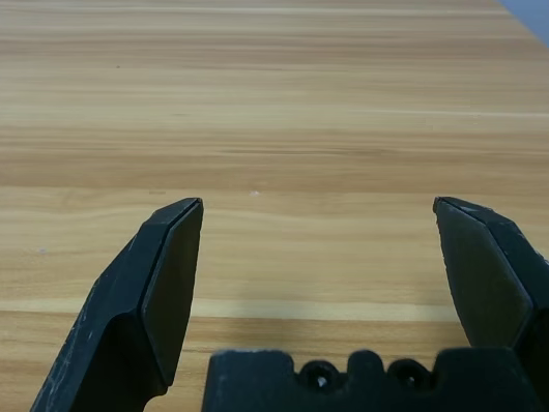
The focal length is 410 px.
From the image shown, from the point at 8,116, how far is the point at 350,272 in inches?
10.49

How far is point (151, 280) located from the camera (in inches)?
3.37

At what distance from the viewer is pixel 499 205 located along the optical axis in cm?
23.1

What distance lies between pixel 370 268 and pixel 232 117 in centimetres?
15.7

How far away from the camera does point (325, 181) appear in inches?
9.61

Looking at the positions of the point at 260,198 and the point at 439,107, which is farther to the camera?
the point at 439,107

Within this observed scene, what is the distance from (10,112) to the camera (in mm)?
297

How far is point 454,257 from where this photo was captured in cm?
11.0

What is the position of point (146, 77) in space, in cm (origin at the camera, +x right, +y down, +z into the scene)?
(-10.9, -11.0, 34.4)

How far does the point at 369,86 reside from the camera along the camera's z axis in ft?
1.113

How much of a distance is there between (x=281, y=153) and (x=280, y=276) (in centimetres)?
9.8

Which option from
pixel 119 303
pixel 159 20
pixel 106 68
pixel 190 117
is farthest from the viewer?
pixel 159 20

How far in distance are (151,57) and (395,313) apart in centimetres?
31.7

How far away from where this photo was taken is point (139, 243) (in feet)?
0.308

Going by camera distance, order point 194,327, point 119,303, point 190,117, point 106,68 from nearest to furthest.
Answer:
point 119,303 < point 194,327 < point 190,117 < point 106,68

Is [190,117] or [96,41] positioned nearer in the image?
[190,117]

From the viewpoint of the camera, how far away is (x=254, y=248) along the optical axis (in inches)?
8.03

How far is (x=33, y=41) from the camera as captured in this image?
0.400m

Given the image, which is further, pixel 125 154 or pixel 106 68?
pixel 106 68

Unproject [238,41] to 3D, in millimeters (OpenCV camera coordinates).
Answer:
(-36, -165, 406)

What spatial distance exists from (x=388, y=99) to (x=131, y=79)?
21.4cm

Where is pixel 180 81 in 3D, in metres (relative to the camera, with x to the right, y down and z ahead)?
(-0.078, -0.105, 0.339)

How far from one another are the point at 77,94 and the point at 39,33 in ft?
0.522
